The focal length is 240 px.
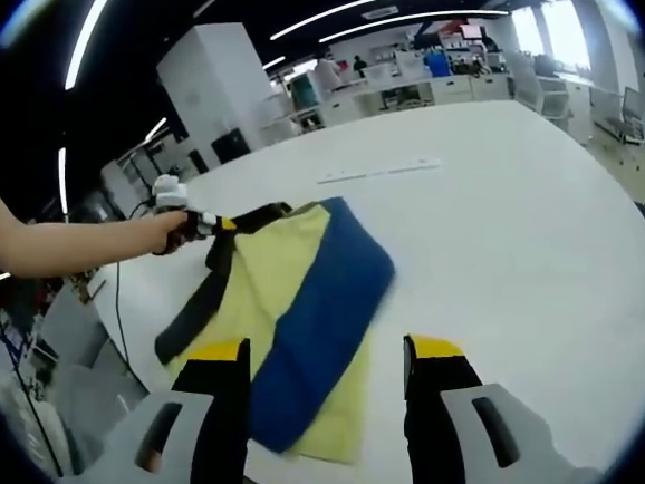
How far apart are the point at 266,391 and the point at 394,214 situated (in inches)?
12.53

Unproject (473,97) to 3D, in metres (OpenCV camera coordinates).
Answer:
(1.401, -1.337, 1.553)

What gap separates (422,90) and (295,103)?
110.73 inches

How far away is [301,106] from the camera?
231.8 centimetres

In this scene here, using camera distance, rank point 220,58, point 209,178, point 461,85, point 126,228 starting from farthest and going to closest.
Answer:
point 220,58, point 461,85, point 209,178, point 126,228

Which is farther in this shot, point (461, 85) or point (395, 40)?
point (395, 40)

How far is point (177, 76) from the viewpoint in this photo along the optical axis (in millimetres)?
2240

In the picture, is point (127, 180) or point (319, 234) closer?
point (319, 234)

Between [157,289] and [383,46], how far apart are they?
8735mm

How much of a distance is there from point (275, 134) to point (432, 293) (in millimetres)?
3347

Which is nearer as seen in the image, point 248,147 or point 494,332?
point 494,332

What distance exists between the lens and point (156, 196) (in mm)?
352

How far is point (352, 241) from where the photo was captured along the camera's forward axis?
1.143 ft

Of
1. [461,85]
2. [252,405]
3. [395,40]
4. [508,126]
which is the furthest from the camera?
[395,40]

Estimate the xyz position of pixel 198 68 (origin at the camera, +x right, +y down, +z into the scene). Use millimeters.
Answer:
(-1629, -2238, 2129)

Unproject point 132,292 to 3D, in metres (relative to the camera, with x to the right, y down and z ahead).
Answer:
(-0.601, 0.163, 0.555)

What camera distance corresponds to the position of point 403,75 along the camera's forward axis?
1.82m

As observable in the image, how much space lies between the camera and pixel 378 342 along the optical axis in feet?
0.74

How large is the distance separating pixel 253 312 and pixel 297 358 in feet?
0.37

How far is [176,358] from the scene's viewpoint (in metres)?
0.30

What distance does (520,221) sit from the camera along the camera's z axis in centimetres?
24.9

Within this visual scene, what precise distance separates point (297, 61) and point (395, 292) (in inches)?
322.94

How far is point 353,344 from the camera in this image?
22.9 cm
